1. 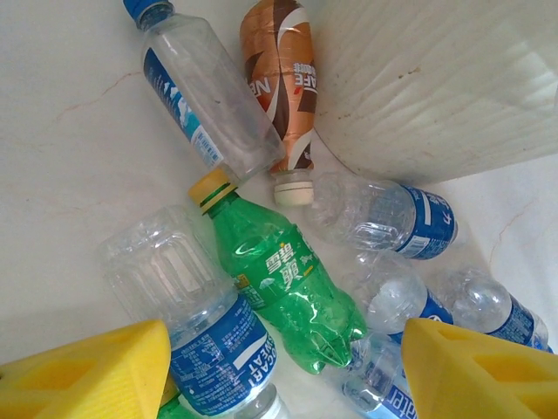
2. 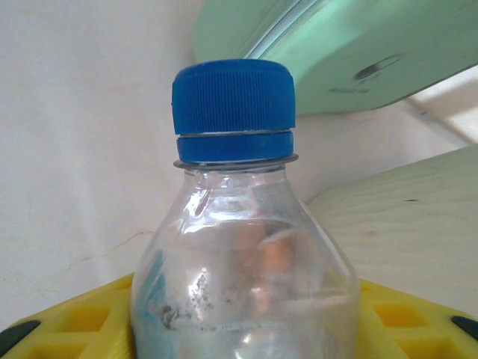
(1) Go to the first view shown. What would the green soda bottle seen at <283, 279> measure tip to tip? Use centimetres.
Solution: 16.4
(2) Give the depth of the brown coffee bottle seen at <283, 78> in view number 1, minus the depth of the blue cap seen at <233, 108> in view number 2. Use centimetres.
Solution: 19.3
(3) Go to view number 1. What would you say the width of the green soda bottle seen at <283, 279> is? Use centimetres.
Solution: 5.4
